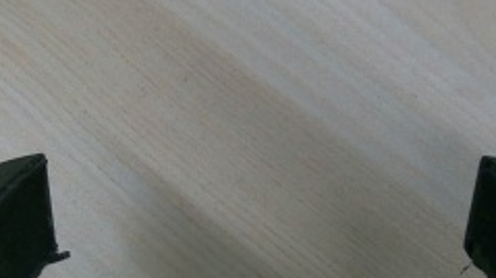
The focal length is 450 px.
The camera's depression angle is 78 deg.
